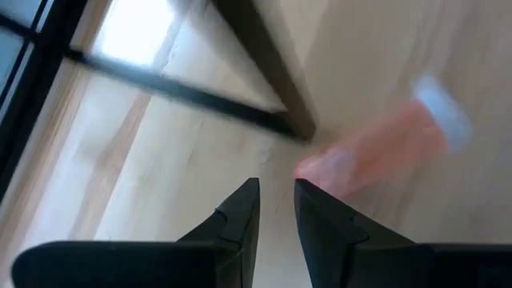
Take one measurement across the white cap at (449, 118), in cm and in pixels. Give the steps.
True size ≈ 3.4 cm
Edge pixels: (421, 76), (465, 142)
Apparent size = √((465 − 421)² + (142 − 76)²) = 79 px
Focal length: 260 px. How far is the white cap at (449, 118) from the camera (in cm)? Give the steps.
Depth = focal length × true size / apparent size = 260 × 3.4 / 79 = 11.2 cm
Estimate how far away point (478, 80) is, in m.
0.110
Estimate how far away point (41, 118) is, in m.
0.191
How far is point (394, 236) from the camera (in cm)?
6.2
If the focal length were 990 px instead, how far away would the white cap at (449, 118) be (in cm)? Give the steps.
Depth = focal length × true size / apparent size = 990 × 3.4 / 79 = 42.6 cm
